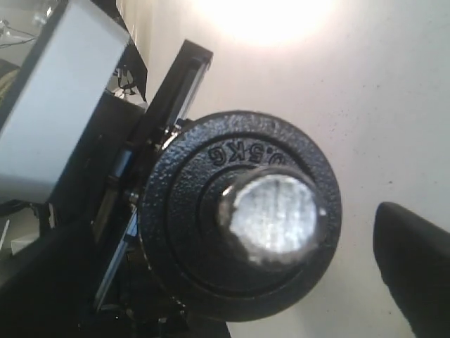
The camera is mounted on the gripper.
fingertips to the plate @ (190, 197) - 2.9 centimetres
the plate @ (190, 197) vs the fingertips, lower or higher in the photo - higher
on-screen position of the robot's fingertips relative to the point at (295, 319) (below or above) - above
